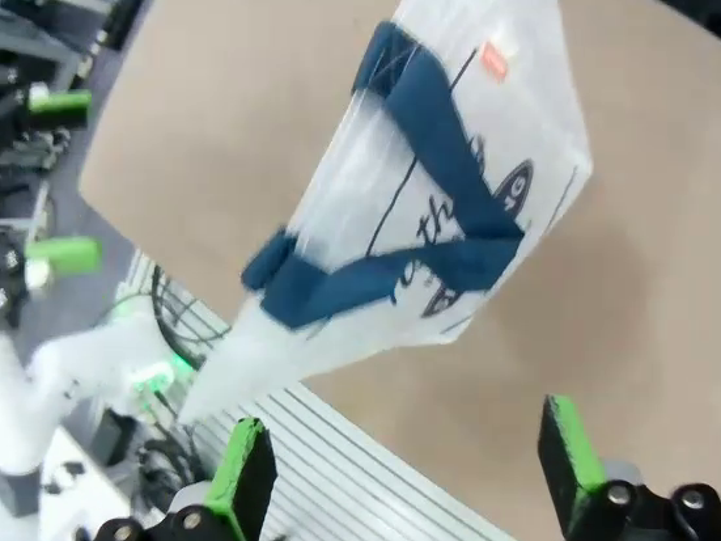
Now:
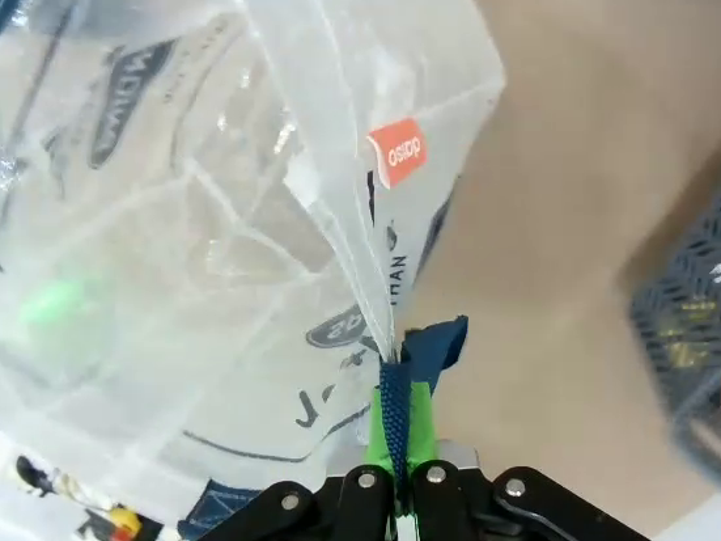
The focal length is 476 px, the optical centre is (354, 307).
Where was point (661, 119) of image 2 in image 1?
[705, 198]
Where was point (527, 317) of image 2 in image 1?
[613, 372]
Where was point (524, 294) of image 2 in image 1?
[609, 351]
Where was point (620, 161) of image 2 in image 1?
[678, 234]
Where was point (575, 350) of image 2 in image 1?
[653, 403]
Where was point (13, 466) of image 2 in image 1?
[71, 535]
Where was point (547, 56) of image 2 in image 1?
[619, 156]
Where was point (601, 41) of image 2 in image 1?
[656, 142]
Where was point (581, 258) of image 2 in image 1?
[654, 317]
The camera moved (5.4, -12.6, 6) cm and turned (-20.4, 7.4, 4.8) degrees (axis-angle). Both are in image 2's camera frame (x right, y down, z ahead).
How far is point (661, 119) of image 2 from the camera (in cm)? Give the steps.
In image 1: (705, 198)
Lens distortion: too large to triangulate
Depth by eye ≈ 29.7 cm
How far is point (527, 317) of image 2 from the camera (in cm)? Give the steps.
In image 1: (613, 372)
Lens distortion: too large to triangulate
Depth by eye ≈ 40.8 cm
